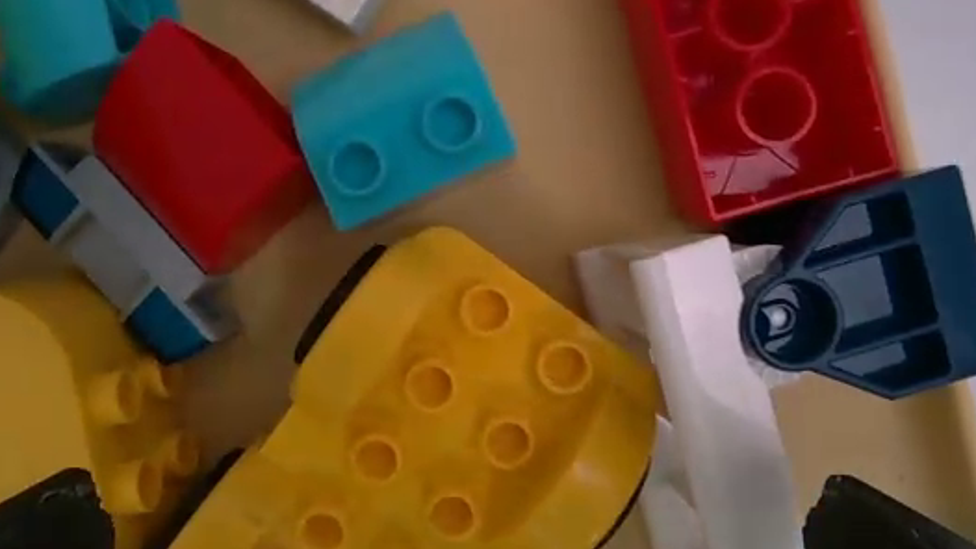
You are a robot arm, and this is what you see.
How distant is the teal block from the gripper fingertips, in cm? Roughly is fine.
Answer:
6 centimetres
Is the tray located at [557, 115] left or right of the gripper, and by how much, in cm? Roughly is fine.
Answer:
right 2 centimetres
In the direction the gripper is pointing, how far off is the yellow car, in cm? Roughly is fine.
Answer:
3 centimetres
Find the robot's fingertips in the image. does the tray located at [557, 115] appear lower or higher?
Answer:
higher
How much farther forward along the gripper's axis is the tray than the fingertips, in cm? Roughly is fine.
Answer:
7 centimetres
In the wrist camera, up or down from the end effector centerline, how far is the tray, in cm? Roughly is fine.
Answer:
up 3 centimetres
